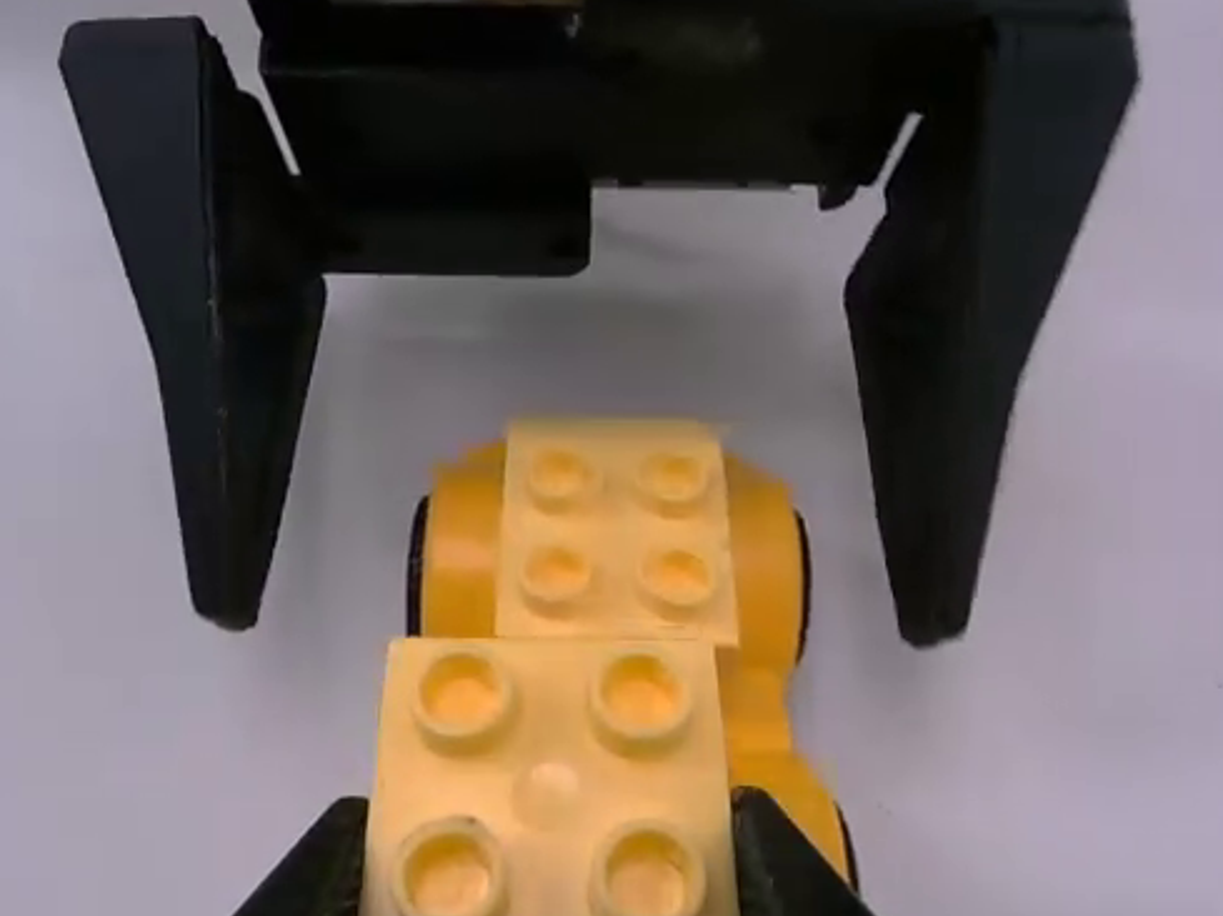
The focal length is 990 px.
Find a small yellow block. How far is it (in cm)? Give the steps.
Position in the image: (614, 534)
Edge pixels: (501, 533), (729, 533)
Span in pixels = 729 - 501 = 228 px
Physical span ≈ 3.1 cm
Depth = focal length * physical span / span in pixels = 990 * 3.1 / 228 = 13.5 cm
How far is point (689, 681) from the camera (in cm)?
9.2
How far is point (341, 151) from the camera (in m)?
0.160
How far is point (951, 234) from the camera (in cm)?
13.0
